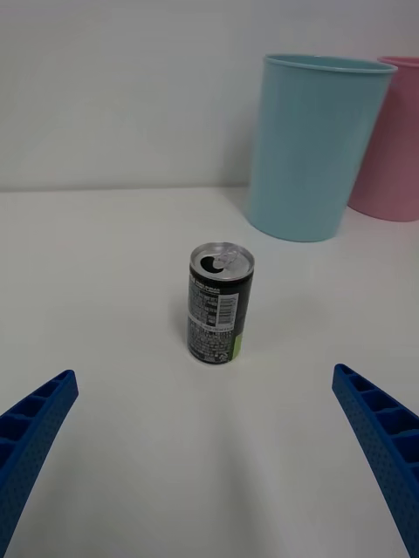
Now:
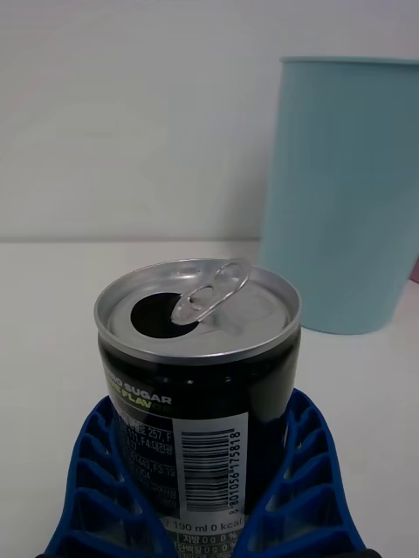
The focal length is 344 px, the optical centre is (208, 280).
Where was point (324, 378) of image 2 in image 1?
[290, 264]
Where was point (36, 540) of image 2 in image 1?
[145, 327]
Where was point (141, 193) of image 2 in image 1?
[160, 149]
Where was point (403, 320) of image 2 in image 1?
[343, 235]
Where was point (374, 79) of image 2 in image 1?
[317, 81]
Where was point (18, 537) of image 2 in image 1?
[137, 326]
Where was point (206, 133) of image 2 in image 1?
[208, 104]
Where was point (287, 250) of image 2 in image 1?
[268, 187]
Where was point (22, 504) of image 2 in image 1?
[133, 316]
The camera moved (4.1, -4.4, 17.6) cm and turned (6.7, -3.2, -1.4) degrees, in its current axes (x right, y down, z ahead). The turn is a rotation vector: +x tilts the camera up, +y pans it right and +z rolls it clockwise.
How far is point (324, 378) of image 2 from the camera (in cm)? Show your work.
In image 1: (290, 264)
Lens distortion: small
Without the rotation = (290, 264) rotated by (-6.7, 3.2, 1.4) degrees = (311, 307)
Disparity in y = 307 − 378 = -71 px
Pixels from centre = 307 − 280 = 27 px
Depth = (focal length × move down − pixels from centre × move ahead) ÷ disparity = (344 × (-4.4) − 27 × 17.6) ÷ (-71) = (-1513.6 − 475.2) ÷ (-71) = -1988.8 ÷ (-71) = 28.0 cm
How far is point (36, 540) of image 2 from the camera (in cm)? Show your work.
In image 1: (145, 327)
Lens distortion: small
Without the rotation = (145, 327) rotated by (-6.7, 3.2, 1.4) degrees = (162, 367)
Disparity in y = 367 − 540 = -173 px
Pixels from centre = 367 − 280 = 87 px
Depth = (focal length × move down − pixels from centre × move ahead) ÷ disparity = (344 × (-4.4) − 87 × 17.6) ÷ (-173) = (-1513.6 − 1531.2) ÷ (-173) = -3044.8 ÷ (-173) = 17.6 cm
